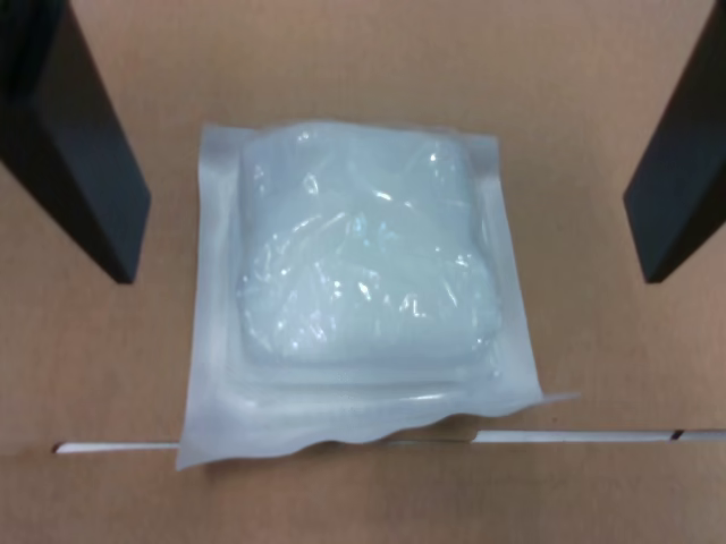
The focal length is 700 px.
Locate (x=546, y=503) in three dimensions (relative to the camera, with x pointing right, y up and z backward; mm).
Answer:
(35, -46, -139)

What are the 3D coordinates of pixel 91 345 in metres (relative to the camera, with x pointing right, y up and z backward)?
(-0.055, -0.015, -0.140)

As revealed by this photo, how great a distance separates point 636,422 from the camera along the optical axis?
15.0cm

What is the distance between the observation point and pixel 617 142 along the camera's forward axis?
0.610 feet

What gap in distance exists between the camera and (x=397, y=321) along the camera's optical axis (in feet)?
0.412

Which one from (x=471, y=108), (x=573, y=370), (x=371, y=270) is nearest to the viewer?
(x=371, y=270)

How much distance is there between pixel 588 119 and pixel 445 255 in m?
0.082

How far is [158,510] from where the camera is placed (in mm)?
128

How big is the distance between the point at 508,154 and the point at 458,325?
68mm

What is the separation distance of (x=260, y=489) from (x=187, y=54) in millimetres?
109

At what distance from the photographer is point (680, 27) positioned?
21.0 cm

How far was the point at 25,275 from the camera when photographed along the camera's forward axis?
145mm

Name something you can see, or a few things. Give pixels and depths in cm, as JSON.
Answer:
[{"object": "puffy square white packet", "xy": [363, 283], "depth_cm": 12.6}]

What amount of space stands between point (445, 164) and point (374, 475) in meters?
0.062

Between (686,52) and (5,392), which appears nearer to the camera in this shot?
(5,392)

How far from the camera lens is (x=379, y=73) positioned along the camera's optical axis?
0.185 metres

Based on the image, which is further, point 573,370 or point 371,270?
point 573,370

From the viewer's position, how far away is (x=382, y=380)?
133 mm
